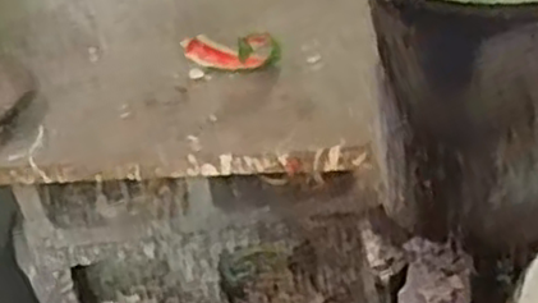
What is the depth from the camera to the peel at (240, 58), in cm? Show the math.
Edges: (183, 54), (279, 51)
Real size across the view ≈ 8.4 cm
Apparent size = √((279 - 183)² + (54 - 51)²) = 96 px
Focal length ≈ 870 px
Distance = focal length · real size / apparent size = 870 · 8.4 / 96 = 76.1 cm
